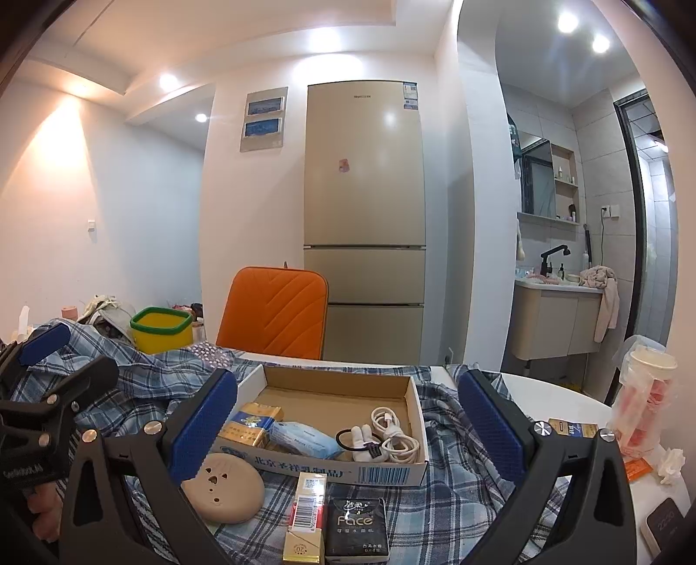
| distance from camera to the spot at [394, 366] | 519 mm. |
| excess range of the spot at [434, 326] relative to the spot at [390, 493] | 1455 mm. |
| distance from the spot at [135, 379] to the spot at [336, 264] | 922 mm. |
